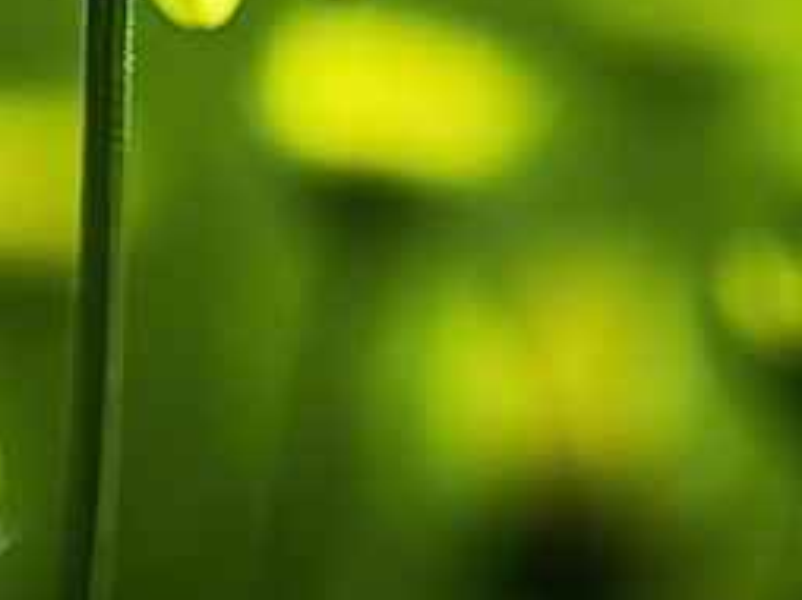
**Question:** Between the flower stem located at column 89, row 478 and the blurred yellow bloom located at column 569, row 374, which is at greater depth?
**Answer:** blurred yellow bloom

**Question:** The flower stem located at column 89, row 478 from the blurred yellow bloom located at column 569, row 374, distance in centimetres? Just the number.
**Answer:** 11.1

